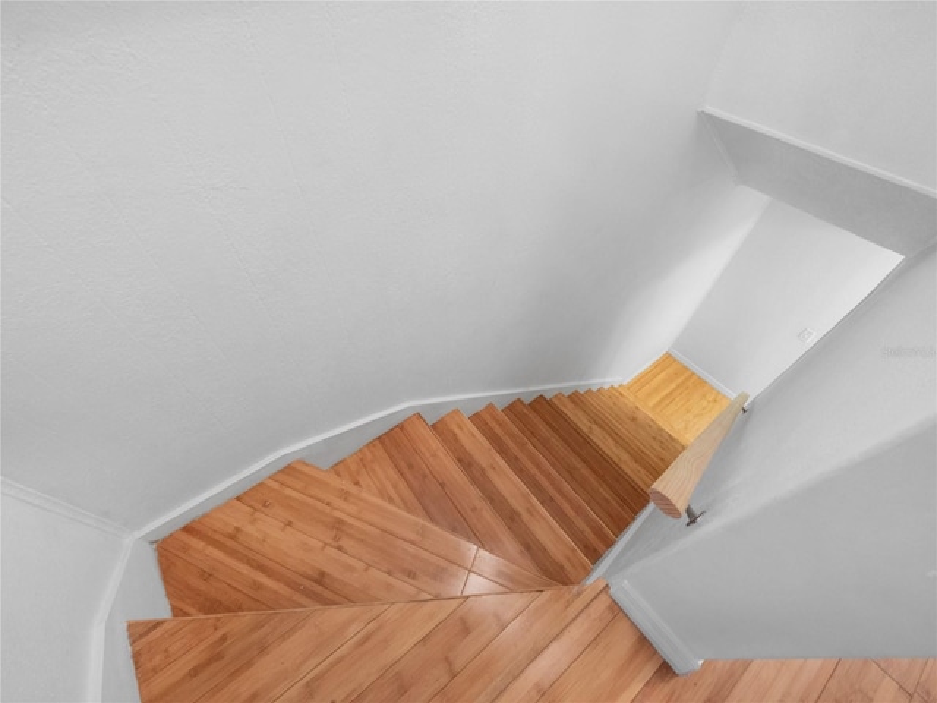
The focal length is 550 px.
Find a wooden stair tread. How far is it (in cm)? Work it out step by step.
Position in the image: (321, 552)
Endpoints: (157, 549), (552, 582)
Size in the image = sqrt((552 - 157)**2 + (582 - 549)**2) = 396 px
Physical size ~ 92.0 cm
Distance = focal length * physical size / size in the image = 550 * 92.0 / 396 = 127.8 cm
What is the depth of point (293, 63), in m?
0.85
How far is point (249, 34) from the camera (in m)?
0.79
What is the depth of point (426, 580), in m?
1.24
